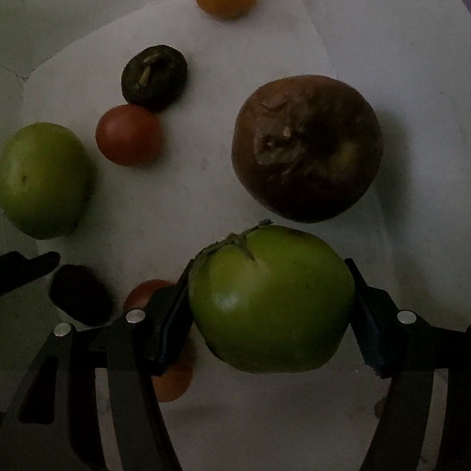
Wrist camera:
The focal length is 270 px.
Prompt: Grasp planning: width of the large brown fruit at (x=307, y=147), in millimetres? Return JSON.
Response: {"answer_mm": 62}

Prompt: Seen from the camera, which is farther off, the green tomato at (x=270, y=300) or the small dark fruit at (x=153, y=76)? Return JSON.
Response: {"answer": "small dark fruit"}

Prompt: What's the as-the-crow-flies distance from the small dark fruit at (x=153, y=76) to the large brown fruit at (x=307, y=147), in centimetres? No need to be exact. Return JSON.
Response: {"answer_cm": 10}

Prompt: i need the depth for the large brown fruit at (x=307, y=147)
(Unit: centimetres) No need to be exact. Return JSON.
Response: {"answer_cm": 9}

